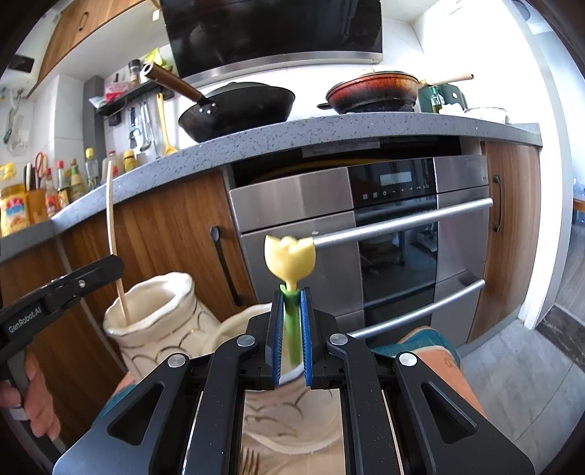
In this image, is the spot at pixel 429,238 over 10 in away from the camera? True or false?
true
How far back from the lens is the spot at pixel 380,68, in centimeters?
77.9 cm
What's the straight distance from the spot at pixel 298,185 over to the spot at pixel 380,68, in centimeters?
93.9 cm
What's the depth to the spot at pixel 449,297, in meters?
0.417 m
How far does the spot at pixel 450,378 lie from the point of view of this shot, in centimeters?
15.6 cm
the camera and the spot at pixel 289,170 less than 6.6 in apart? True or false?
false
